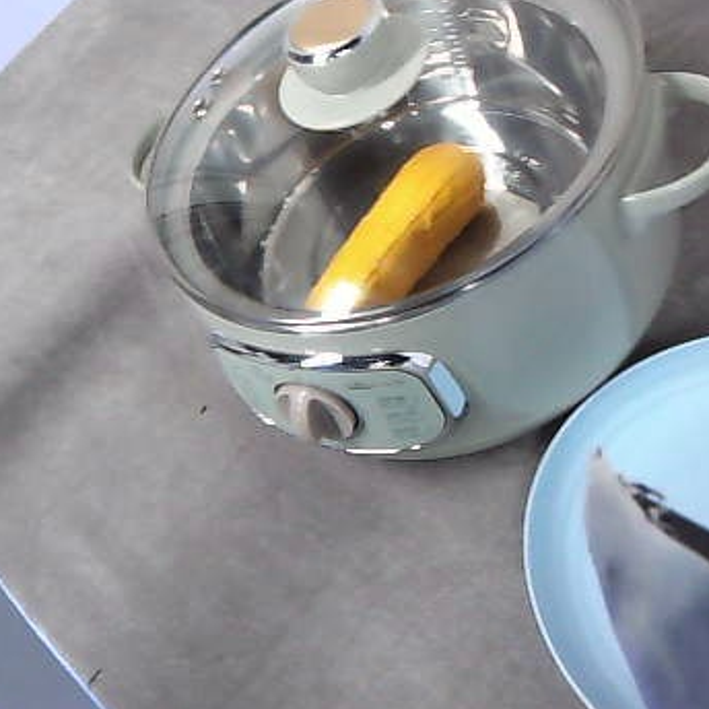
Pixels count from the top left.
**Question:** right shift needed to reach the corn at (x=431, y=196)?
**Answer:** Yep.

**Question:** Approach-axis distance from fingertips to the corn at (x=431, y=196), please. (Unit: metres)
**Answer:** 0.338 m.

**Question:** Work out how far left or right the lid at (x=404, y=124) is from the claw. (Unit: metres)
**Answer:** Right: 0.076 m.

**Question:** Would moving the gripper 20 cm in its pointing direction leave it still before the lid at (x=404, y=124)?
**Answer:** Yep.

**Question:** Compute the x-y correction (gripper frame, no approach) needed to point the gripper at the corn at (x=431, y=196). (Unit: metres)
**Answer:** Right: 0.081 m / down: 0.039 m.

